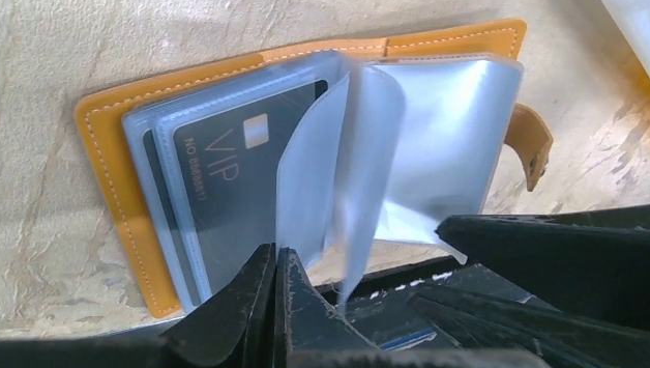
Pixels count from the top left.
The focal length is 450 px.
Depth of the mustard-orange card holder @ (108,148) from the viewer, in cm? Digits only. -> 12.7
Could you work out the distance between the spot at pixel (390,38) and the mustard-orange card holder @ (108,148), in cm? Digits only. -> 10.1
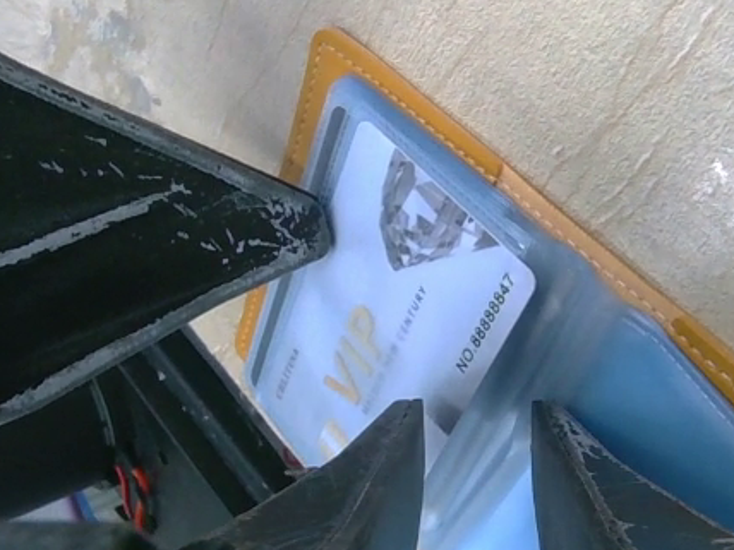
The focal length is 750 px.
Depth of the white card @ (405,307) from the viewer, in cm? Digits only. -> 16.0
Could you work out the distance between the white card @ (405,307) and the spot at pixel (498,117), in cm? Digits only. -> 4.5
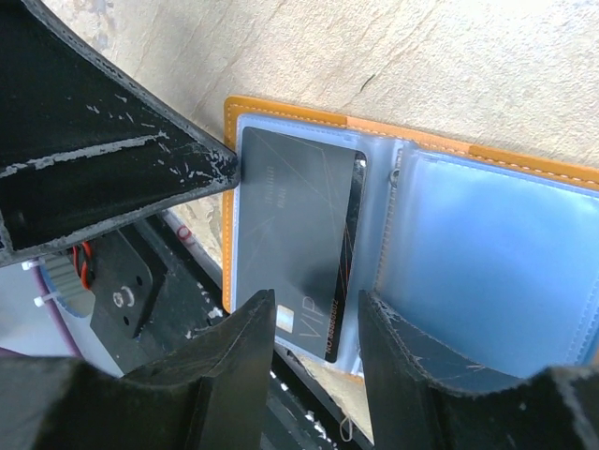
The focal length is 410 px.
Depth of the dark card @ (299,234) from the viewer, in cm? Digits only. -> 15.3
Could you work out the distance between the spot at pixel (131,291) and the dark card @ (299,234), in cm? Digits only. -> 14.1
